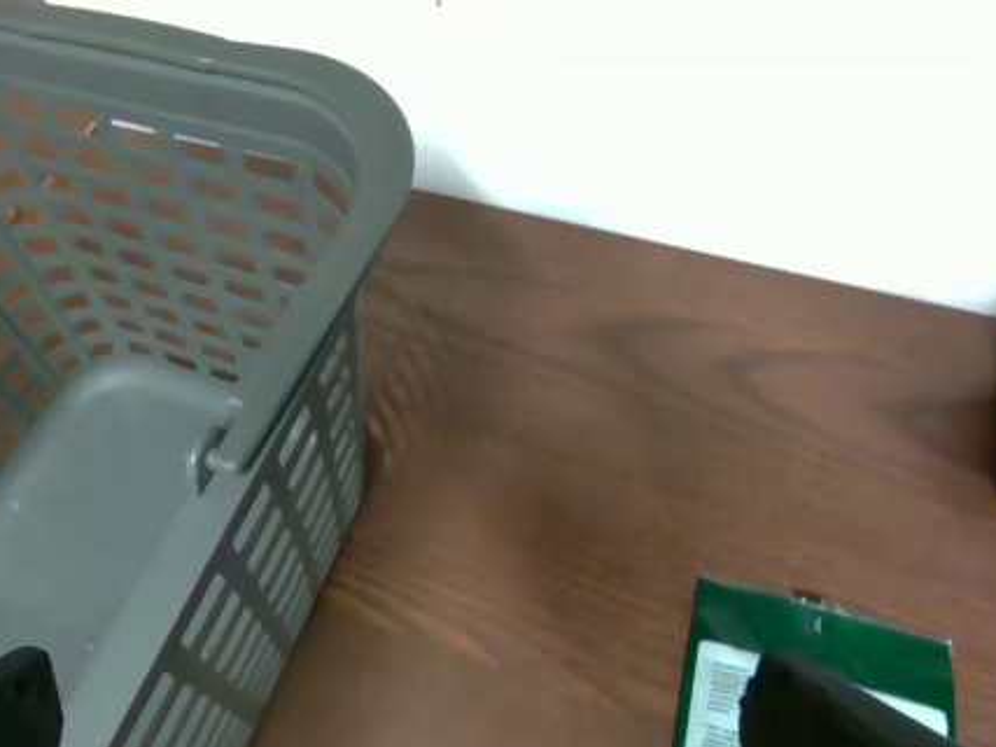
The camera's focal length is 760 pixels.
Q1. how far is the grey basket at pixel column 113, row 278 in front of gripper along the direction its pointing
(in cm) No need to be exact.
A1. ~39 cm

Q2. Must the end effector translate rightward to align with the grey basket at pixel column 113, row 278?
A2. no

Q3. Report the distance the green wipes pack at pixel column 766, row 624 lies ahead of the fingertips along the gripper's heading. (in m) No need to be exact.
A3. ~0.28 m

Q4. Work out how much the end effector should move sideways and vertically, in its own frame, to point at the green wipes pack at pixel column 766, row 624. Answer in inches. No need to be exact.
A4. right 9 in and down 9 in

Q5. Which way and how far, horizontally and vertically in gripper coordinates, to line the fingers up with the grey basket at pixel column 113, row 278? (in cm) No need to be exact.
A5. left 18 cm and down 5 cm

